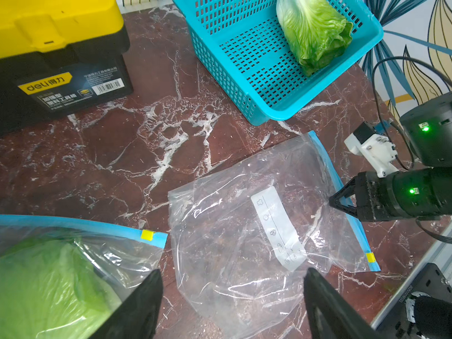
is the teal basket near (240, 45) down or up from the blue zip strip near (312, 133) in the photo? one word answer
up

Determine if the teal basket near (240, 45) sits right or left of the blue zip strip near (312, 133) in the picture.
left

After the gripper moves 800 millimeters in its pointing direction, are the fingertips beyond the point level with the blue zip strip near (312, 133)? Answer yes or no.
yes

Does the gripper overshoot the teal basket near (240, 45) with its fingertips when it advances 190 millimeters in its pointing direction? Answer yes or no.
no

